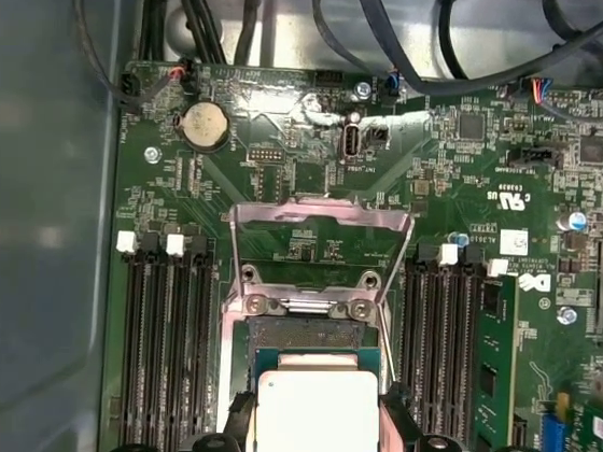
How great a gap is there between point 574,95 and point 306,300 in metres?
0.160

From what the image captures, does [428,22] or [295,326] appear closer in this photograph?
[295,326]

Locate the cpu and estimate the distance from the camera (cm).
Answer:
(314,419), 14.8 cm

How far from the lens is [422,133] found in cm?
20.1

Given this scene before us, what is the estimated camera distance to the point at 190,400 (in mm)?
189

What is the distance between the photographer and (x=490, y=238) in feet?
0.658

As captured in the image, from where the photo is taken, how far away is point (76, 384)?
171 mm

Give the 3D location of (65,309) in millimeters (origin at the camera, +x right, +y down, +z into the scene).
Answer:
(-90, 32, 159)

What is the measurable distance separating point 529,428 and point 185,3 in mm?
262

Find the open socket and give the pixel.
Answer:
[306,335]

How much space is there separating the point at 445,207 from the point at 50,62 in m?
0.169

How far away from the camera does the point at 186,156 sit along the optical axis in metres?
0.195

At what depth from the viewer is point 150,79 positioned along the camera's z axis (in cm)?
19.6

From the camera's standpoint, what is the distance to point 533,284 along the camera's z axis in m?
0.200

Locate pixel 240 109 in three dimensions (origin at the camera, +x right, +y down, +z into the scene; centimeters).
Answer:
(-2.8, -5.4, 19.7)

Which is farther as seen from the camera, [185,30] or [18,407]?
[185,30]

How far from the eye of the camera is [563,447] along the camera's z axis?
18.6 cm

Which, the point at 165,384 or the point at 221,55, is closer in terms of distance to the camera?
the point at 165,384

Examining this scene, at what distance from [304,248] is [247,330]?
1.79 inches
